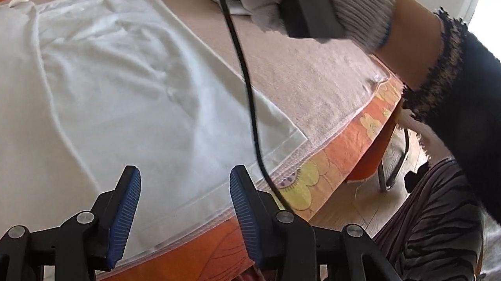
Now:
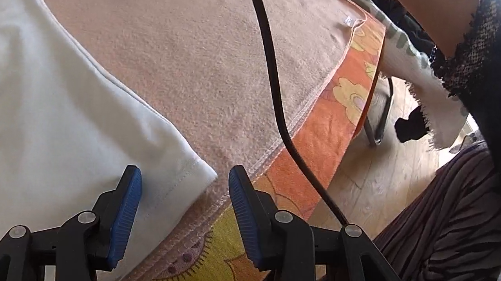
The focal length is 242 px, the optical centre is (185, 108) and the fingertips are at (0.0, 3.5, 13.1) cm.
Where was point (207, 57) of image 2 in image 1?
[292, 84]
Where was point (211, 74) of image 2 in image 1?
[295, 93]
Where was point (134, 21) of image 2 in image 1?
[248, 52]
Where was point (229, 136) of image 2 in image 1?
[306, 126]
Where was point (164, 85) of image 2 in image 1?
[272, 93]
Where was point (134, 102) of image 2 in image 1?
[264, 98]
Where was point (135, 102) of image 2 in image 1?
[264, 98]
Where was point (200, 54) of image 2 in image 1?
[288, 81]
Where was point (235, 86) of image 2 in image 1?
[308, 103]
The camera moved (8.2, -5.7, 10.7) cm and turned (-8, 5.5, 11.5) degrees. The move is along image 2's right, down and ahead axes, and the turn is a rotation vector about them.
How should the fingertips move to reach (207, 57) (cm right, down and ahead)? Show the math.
Match in image 1: (292, 84)
Lens distortion: too large to triangulate
Depth ≈ 19.0 cm
Right of the camera = (x - centre x) · depth / focal length = (207 - 185) · 19.0 / 242 = 1.7 cm
Down from the camera = (y - centre y) · depth / focal length = (57 - 108) · 19.0 / 242 = -4.0 cm
Offset = (right, down, depth) - fingertips = (1.7, -4.0, 19.0) - (0.0, 3.5, 13.1) = (1.7, -7.5, 5.9) cm
Between the fingers? no
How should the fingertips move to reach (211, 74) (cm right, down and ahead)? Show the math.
Match in image 1: (295, 93)
Lens distortion: too large to triangulate
Depth ≈ 17.8 cm
Right of the camera = (x - centre x) · depth / focal length = (211 - 185) · 17.8 / 242 = 1.9 cm
Down from the camera = (y - centre y) · depth / focal length = (74 - 108) · 17.8 / 242 = -2.5 cm
Offset = (right, down, depth) - fingertips = (1.9, -2.5, 17.8) - (0.0, 3.5, 13.1) = (1.9, -6.0, 4.7) cm
Between the fingers? no
